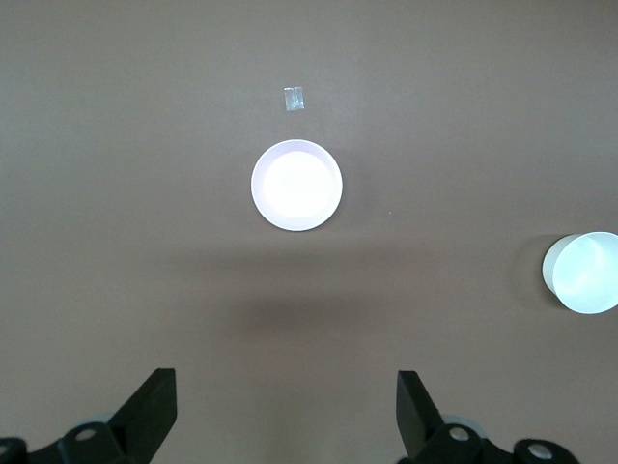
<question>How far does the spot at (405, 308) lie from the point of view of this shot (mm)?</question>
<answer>The camera is 574mm from the spot at (405, 308).</answer>
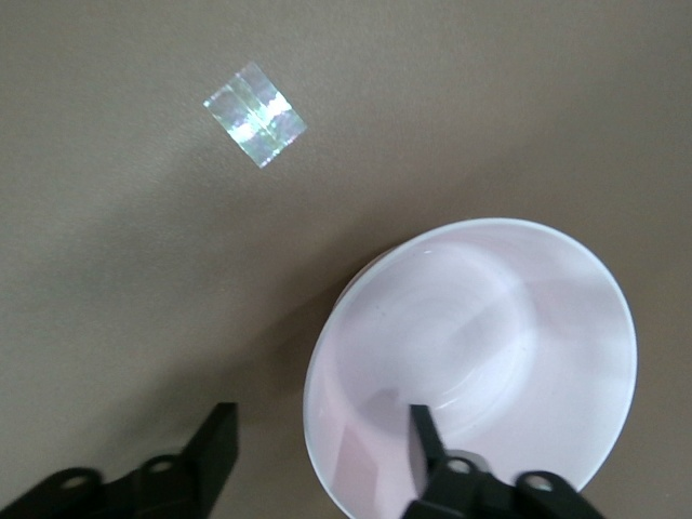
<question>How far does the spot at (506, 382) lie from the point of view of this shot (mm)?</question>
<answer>The camera is 191mm from the spot at (506, 382).</answer>
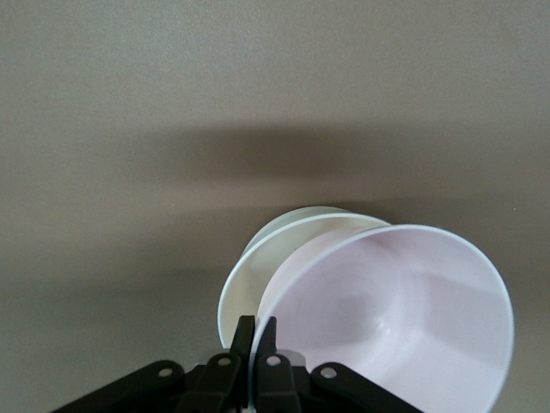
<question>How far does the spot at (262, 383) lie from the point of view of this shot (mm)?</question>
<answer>The camera is 102mm from the spot at (262, 383).</answer>
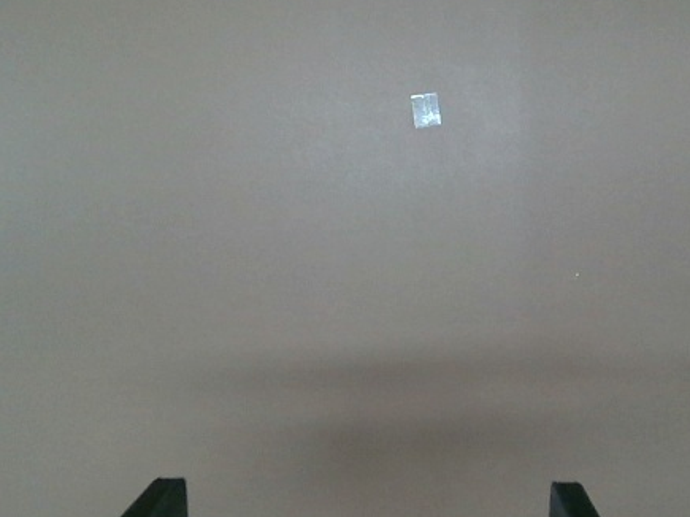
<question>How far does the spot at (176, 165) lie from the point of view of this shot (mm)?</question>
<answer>The camera is 597mm from the spot at (176, 165).</answer>
